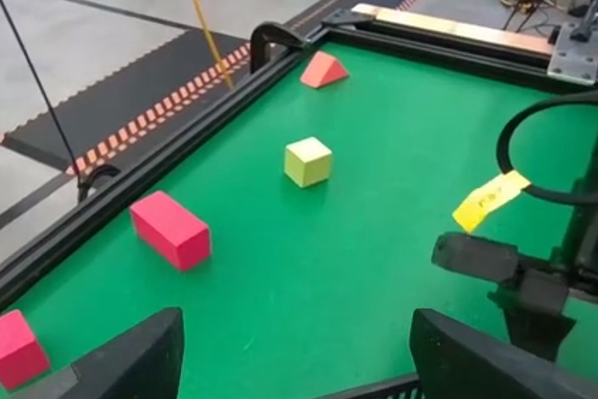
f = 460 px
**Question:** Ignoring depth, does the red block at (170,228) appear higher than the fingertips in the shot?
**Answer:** Yes.

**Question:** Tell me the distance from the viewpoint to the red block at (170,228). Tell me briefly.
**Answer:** It's roughly 34.2 cm from the lens.

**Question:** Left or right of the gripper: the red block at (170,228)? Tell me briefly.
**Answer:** From what I can see, left.

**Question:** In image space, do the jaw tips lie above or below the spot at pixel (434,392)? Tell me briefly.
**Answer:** The jaw tips appear above the spot at pixel (434,392) in the photo.

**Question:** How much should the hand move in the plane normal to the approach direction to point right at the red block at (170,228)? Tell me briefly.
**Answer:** Move 7.5 cm left and 4.3 cm down.

